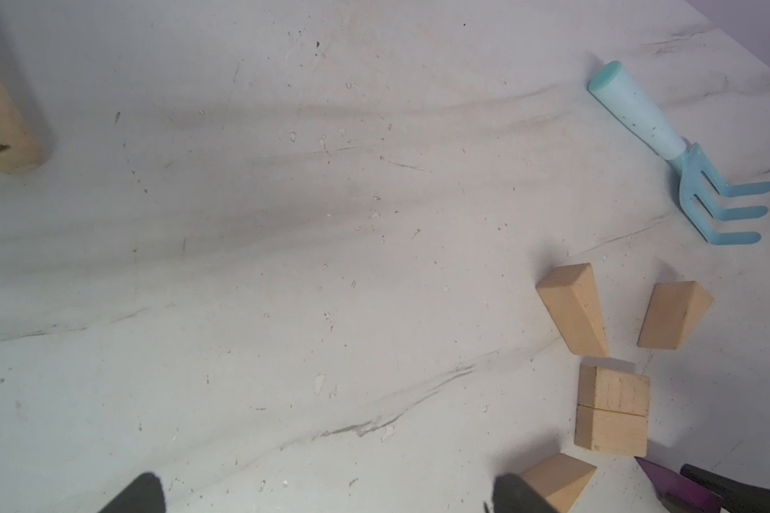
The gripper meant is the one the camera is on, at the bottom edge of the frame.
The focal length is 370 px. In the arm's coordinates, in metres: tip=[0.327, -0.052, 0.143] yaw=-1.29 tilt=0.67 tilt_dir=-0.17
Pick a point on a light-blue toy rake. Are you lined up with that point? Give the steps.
Light-blue toy rake: pixel (614, 88)
Where the gripper would land, going straight down: (261, 407)
Error right in the image: about 0.279 m
Error up in the image: about 0.223 m
Image right, in the arm's axes = (cos(yaw), sin(yaw)) = (cos(-1.29), sin(-1.29)) = (0.277, -0.961)
Image up, in the arm's axes = (-sin(yaw), cos(yaw)) = (0.961, 0.277)
Move = error right * image right + error up * image up = 0.279 * (0.277, -0.961) + 0.223 * (0.961, 0.277) = (0.292, -0.206) m
Goal = tip + move = (0.327, -0.052) + (0.292, -0.206) = (0.619, -0.258) m
Distance to move = sqrt(0.292^2 + (-0.206)^2) = 0.357 m
Lined up (within 0.02 m)? 0.357 >= 0.02, so no
